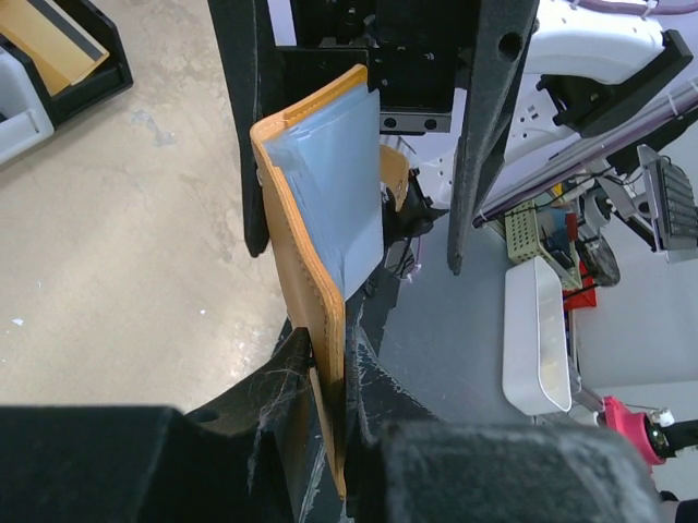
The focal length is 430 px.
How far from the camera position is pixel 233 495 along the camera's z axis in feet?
0.16

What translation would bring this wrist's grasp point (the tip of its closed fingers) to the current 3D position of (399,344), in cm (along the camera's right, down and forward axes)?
(7.8, 9.8, 50.9)

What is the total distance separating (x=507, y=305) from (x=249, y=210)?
2.744 ft

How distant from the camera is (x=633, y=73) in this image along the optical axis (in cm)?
39.3

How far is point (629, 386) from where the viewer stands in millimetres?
2395

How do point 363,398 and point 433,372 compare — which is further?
point 433,372

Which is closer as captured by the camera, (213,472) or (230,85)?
(213,472)

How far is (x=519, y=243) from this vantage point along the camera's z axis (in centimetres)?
100.3

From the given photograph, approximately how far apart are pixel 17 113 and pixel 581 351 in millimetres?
3092

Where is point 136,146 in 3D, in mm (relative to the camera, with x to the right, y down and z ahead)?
(-260, -142, 502)

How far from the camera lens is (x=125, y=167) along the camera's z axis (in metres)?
0.48

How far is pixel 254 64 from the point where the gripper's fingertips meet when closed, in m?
0.10

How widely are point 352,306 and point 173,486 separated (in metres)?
0.58

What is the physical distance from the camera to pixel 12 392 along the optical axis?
34.2 centimetres

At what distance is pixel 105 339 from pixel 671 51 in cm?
57.8

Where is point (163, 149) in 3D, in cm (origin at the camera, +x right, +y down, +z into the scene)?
(-23.8, -14.4, 52.4)

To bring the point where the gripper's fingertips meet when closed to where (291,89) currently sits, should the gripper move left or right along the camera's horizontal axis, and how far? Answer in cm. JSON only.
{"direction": "left", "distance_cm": 2.0}

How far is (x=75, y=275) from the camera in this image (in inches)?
15.96

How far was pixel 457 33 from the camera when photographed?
17.1cm

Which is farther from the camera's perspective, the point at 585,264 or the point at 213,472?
the point at 585,264

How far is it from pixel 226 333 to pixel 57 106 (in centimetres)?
28.6

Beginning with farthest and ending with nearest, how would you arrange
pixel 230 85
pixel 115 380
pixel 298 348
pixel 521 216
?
pixel 521 216 > pixel 115 380 > pixel 230 85 > pixel 298 348

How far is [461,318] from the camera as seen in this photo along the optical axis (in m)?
0.80

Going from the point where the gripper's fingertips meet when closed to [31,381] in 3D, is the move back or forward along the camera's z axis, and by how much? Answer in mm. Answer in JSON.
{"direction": "forward", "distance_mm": 204}

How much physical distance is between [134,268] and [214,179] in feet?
0.56

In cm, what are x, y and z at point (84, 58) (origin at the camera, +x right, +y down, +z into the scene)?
(-29.2, -22.4, 45.3)

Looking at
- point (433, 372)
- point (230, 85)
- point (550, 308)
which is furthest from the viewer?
point (550, 308)
